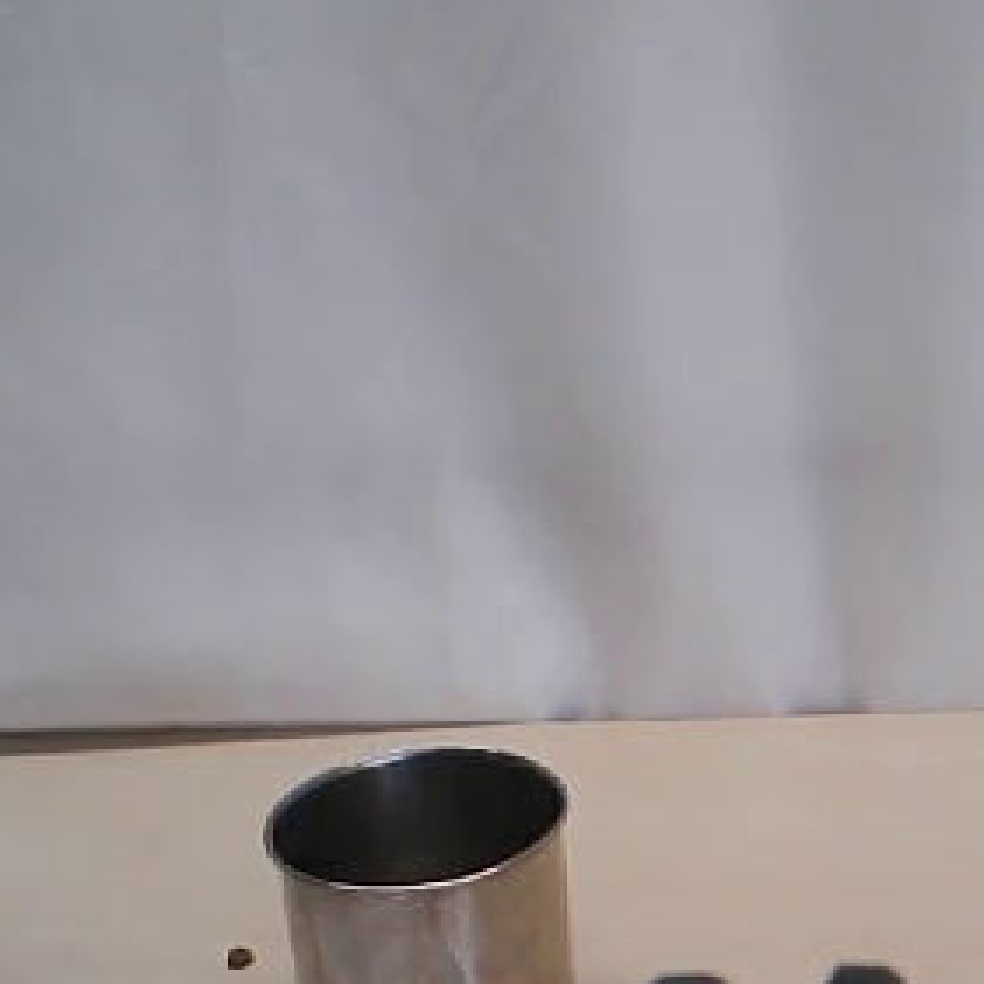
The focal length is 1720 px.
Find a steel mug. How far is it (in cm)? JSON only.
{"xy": [446, 835], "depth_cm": 52.2}
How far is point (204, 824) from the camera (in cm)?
65.9
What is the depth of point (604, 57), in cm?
61.9
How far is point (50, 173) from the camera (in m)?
0.640
